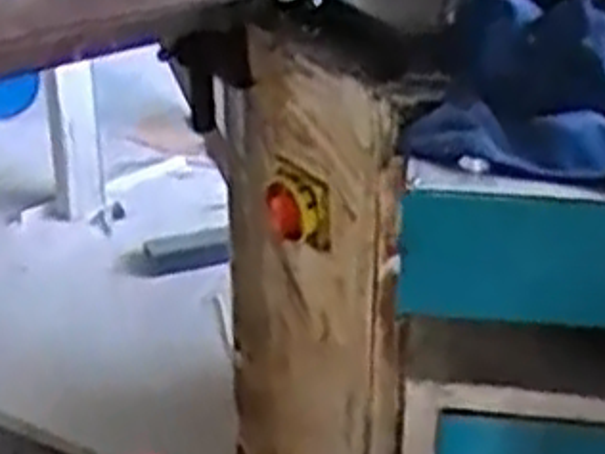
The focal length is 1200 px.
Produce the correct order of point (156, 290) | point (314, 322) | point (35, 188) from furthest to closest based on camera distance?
1. point (35, 188)
2. point (156, 290)
3. point (314, 322)

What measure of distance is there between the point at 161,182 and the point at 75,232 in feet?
0.873

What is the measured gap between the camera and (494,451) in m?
1.059

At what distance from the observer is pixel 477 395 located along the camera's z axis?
3.380 ft

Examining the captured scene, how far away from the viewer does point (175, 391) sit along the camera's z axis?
223.4 centimetres

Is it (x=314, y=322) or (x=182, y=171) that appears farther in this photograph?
(x=182, y=171)

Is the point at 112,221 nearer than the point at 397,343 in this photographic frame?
No

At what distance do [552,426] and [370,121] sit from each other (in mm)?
308

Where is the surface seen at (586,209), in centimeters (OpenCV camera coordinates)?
(22.3, -1.4, 94.1)

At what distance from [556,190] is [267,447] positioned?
2.131 feet

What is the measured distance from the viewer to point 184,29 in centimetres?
110.1

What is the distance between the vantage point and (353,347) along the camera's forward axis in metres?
1.234

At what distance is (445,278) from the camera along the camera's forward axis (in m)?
1.003

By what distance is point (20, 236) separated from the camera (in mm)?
2530

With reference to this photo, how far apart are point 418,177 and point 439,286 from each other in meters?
0.111

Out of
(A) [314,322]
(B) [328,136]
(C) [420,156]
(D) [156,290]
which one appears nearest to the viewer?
(C) [420,156]

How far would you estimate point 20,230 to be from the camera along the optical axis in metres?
2.522

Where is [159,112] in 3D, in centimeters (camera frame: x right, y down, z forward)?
(-31.5, -25.4, 264.2)

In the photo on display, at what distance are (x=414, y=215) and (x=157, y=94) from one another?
66.62 inches

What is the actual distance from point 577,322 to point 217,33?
0.415m

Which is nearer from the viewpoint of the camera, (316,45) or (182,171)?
(316,45)

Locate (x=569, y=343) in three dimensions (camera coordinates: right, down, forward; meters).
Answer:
(0.233, 0.102, 1.046)

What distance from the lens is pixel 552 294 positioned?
1.004 meters
